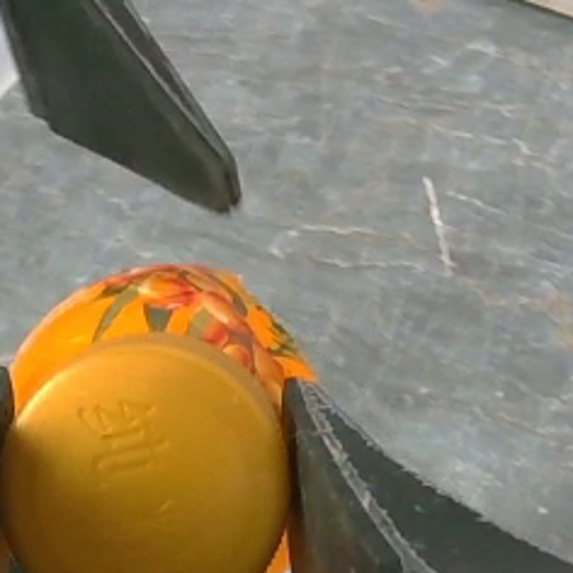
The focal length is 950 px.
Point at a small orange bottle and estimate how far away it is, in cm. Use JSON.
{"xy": [166, 350], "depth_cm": 12.7}
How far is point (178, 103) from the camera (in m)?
0.187
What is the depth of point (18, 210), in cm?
71.2
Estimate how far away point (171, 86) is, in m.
0.188
